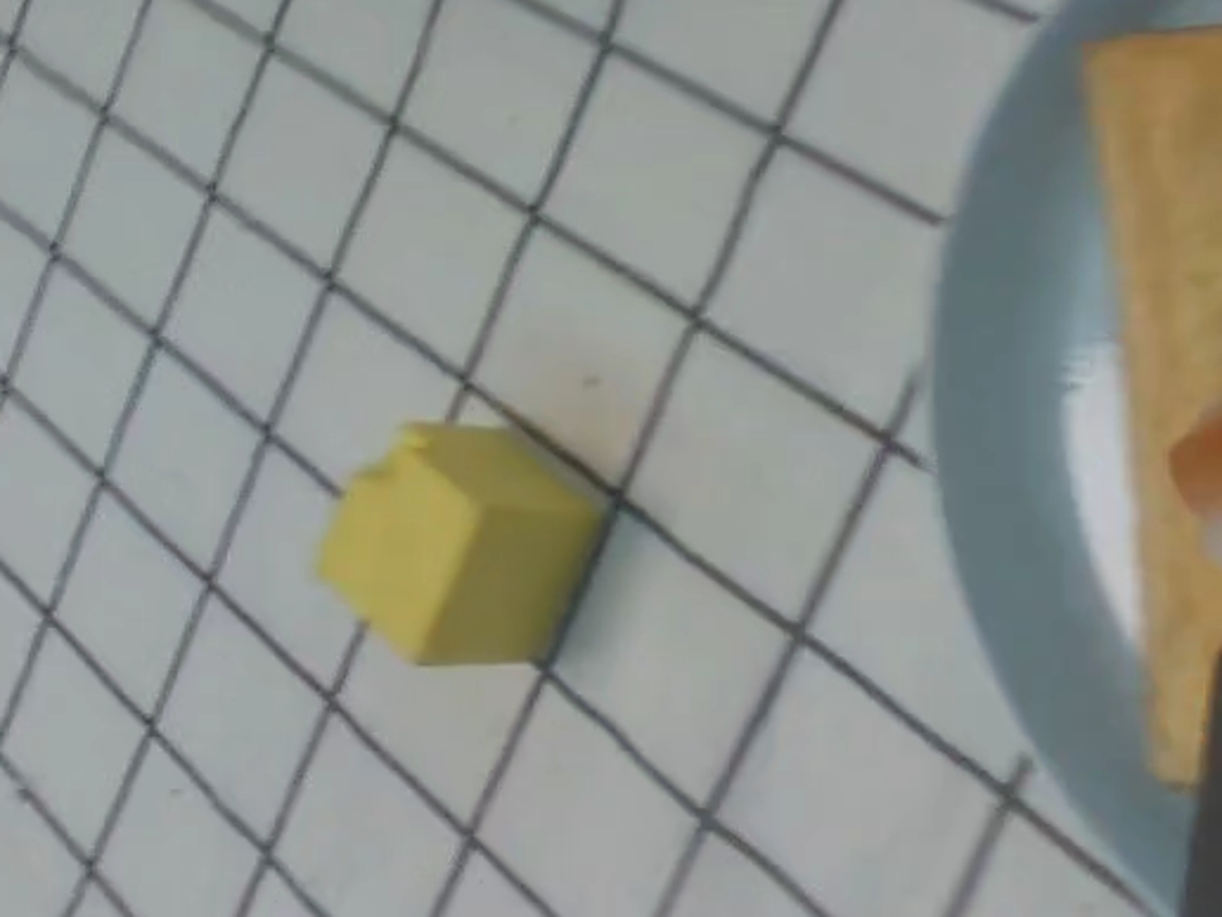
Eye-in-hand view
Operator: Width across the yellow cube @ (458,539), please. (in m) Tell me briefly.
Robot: To grasp the yellow cube @ (458,539), the gripper must open about 0.050 m.
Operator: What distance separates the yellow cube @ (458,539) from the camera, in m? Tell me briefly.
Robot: The yellow cube @ (458,539) lies at roughly 0.405 m from the camera.
